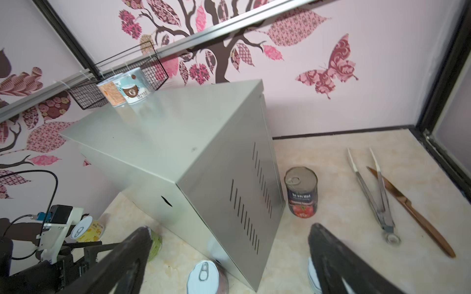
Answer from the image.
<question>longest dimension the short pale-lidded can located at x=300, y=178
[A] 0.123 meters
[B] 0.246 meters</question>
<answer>A</answer>
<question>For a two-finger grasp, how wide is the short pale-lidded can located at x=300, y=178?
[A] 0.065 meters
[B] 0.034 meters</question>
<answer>A</answer>
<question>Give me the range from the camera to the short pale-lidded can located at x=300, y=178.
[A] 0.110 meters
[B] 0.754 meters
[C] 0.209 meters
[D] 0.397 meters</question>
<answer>D</answer>
